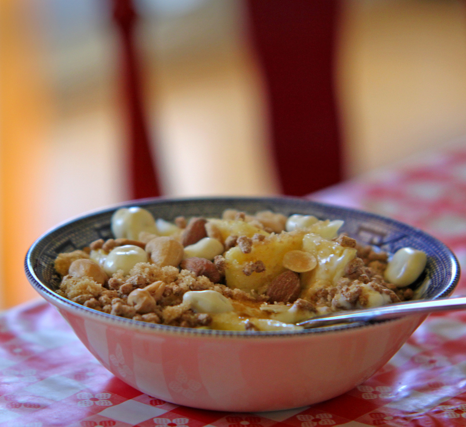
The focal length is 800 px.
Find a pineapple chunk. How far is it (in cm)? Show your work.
Position in the image: (243, 322)
Endpoints: (212, 321), (302, 328)
Apparent size = √((302 − 212)² + (328 − 321)²) = 90 px
Real size ≈ 3.2 cm
Distance from the camera = focal length × real size / apparent size = 800 × 3.2 / 90 = 28.4 cm
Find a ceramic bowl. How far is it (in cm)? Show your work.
Position in the image: (247, 351)
Endpoints: (32, 282), (423, 318)
Apparent size = √((423 − 32)² + (318 − 282)²) = 393 px
Real size ≈ 13.6 cm
Distance from the camera = focal length × real size / apparent size = 800 × 13.6 / 393 = 27.7 cm
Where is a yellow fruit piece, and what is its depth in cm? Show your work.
Position in the image: (263, 254)
Endpoints: (227, 282), (304, 232)
Apparent size = √((304 − 227)² + (282 − 232)²) = 92 px
Real size ≈ 3.7 cm
Distance from the camera = focal length × real size / apparent size = 800 × 3.7 / 92 = 32.2 cm
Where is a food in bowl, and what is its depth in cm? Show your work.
Position in the image: (233, 271)
Endpoints: (57, 271), (421, 271)
Apparent size = 421 − 57 = 364 px
Real size ≈ 14.3 cm
Distance from the camera = focal length × real size / apparent size = 800 × 14.3 / 364 = 31.4 cm
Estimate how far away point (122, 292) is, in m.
0.300
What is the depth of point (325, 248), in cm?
32.0
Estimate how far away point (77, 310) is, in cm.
27.3
